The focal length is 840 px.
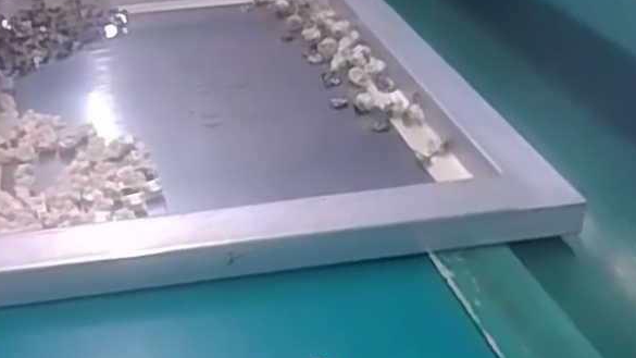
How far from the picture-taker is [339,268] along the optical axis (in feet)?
1.651

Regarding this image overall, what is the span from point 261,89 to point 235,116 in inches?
2.11

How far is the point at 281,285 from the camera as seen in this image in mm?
494

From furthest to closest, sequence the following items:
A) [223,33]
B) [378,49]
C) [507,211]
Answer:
[223,33], [378,49], [507,211]

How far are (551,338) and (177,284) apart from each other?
0.205 meters

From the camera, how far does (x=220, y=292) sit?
0.489 meters

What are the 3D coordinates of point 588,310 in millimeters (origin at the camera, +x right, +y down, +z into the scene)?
(145, 71, 486)

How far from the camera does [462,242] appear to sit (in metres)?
0.523

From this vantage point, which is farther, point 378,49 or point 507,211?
point 378,49

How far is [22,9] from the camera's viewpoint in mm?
817

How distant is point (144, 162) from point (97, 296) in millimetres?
134

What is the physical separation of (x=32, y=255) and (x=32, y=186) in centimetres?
10.9

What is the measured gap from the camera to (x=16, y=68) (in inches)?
28.85

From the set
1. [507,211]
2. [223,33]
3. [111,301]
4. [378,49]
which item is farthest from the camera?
[223,33]

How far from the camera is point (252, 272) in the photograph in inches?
19.51

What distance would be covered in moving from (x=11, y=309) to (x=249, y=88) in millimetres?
316

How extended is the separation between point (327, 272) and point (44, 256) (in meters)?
0.164

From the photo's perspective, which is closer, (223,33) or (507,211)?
(507,211)

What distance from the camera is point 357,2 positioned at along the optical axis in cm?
82.4

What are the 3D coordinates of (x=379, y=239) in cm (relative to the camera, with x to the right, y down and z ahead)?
(3.5, 3.6, 50.8)

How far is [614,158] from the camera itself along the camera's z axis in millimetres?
613

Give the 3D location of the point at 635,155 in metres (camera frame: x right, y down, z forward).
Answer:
(0.213, -0.017, 0.606)

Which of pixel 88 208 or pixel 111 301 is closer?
pixel 111 301
